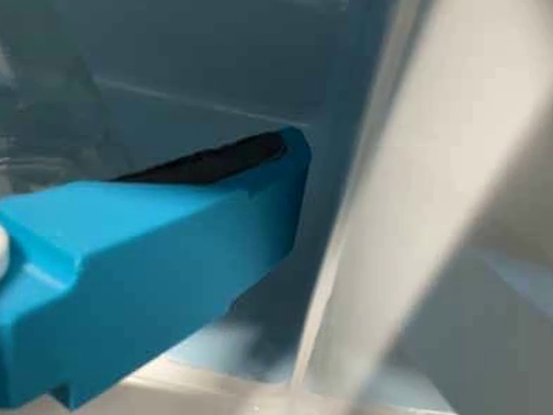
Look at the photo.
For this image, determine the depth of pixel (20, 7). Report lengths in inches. Roughly 5.5 in from the viewpoint.
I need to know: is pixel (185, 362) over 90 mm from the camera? Yep
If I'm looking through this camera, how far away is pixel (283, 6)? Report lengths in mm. It's 233 mm away.
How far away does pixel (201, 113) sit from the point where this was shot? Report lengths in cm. 26.1 cm.
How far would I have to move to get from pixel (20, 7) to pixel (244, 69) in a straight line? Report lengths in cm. It's about 12.2 cm.
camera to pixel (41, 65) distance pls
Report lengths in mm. Depth: 147 mm.
